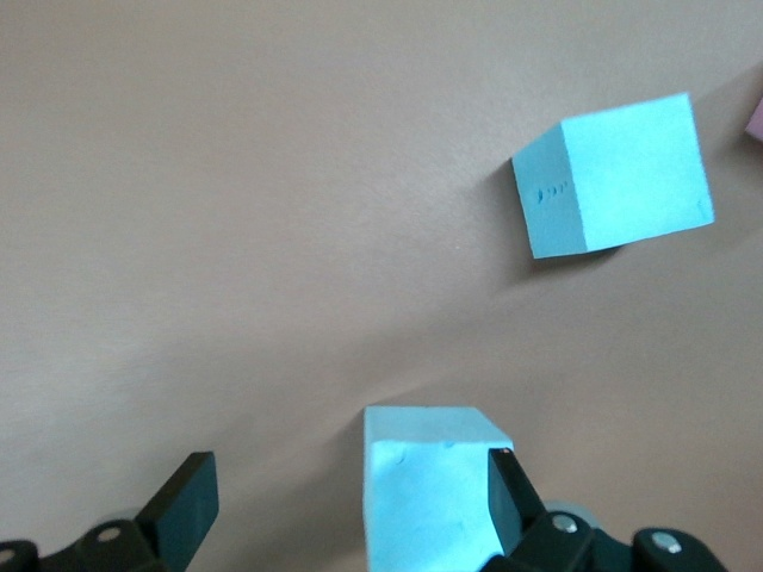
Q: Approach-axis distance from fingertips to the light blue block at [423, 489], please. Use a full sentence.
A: The forward offset of the light blue block at [423, 489] from the gripper's fingertips along the approach axis is 30 mm.
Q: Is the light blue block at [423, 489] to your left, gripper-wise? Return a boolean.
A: False
